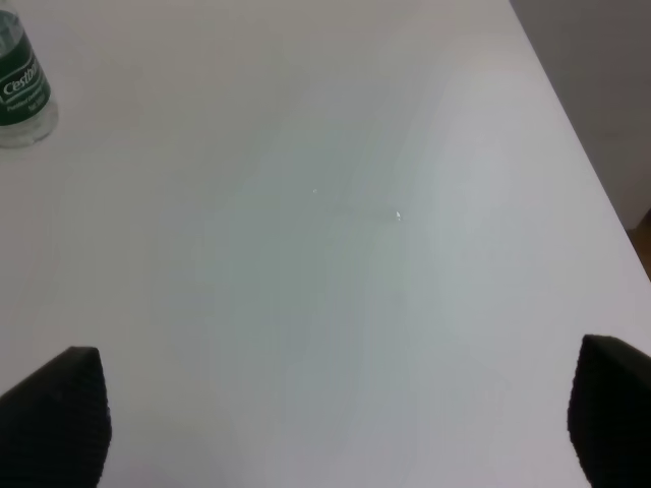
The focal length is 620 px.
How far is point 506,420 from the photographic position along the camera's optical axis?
0.32 metres

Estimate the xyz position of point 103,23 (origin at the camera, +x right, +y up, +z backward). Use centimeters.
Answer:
(-17.5, 17.2, -48.7)

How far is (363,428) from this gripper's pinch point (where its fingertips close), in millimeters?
202

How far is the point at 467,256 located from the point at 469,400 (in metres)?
0.10

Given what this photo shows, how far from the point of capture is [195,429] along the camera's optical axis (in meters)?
0.30

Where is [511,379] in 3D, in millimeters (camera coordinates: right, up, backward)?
(100, -73, -339)

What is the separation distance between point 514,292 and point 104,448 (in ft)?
0.98

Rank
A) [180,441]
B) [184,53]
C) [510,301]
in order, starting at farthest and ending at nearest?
[184,53], [510,301], [180,441]

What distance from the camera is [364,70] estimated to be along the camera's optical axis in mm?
489

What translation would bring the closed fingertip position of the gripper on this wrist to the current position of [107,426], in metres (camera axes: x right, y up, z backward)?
(-0.045, -0.005, -0.001)

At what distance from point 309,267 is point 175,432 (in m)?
0.12

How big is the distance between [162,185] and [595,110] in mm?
641

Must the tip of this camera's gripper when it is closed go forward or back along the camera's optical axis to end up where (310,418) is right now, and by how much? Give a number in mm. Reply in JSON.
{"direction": "forward", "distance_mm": 191}

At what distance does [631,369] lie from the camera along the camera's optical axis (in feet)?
0.34

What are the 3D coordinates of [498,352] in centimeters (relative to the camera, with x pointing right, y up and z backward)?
(9.6, -6.0, -34.9)

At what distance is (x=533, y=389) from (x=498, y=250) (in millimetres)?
94

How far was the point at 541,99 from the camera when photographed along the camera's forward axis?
494 millimetres

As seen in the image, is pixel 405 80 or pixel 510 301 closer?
pixel 510 301

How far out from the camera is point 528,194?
16.87 inches

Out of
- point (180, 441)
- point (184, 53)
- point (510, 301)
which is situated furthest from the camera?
point (184, 53)

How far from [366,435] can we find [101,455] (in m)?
0.21

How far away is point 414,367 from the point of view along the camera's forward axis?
336 millimetres

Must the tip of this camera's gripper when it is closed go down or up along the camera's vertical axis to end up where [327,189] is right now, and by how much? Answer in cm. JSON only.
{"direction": "up", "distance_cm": 6.6}

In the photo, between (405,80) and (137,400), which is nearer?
(137,400)

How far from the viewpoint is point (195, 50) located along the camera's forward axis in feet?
1.58

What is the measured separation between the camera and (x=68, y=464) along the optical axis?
0.10 metres

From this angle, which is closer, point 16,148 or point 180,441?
point 180,441
